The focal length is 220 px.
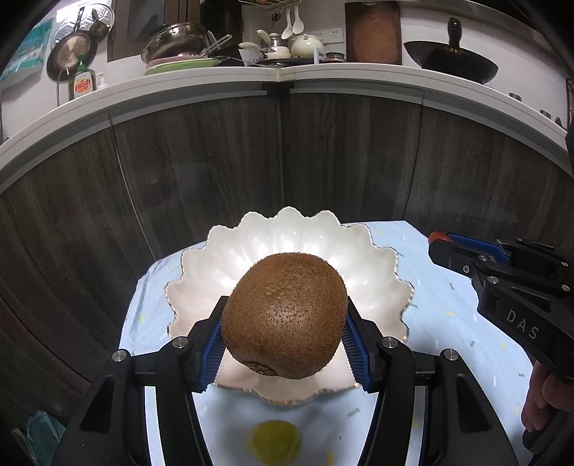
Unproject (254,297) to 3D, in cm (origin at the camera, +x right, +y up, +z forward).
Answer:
(-1.1, -1.9, 7.9)

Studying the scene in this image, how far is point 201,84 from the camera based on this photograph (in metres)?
0.33

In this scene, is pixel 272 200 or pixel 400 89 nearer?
pixel 400 89

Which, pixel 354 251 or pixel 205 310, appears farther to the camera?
pixel 354 251

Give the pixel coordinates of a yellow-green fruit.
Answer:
[275,440]

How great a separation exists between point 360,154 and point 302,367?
0.50m

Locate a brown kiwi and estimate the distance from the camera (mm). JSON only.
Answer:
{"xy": [285, 314], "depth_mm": 75}

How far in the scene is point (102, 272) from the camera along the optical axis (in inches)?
13.30

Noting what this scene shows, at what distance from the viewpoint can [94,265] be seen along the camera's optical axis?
1.049ft

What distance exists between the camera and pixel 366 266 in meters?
0.29

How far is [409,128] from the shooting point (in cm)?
35.3

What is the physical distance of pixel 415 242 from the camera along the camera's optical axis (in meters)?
0.38

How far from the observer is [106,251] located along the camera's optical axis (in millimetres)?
335

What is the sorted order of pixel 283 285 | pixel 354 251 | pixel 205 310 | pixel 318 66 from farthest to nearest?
pixel 318 66 → pixel 354 251 → pixel 205 310 → pixel 283 285

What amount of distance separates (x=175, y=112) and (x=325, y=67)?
338 mm

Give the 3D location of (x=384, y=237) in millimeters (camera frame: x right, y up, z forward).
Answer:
(191, 15, 395)

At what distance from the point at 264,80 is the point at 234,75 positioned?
9.6cm

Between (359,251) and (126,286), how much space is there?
47.6 cm

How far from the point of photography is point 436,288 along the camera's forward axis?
0.28m

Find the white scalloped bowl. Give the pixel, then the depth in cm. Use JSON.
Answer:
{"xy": [298, 233], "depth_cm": 34.7}
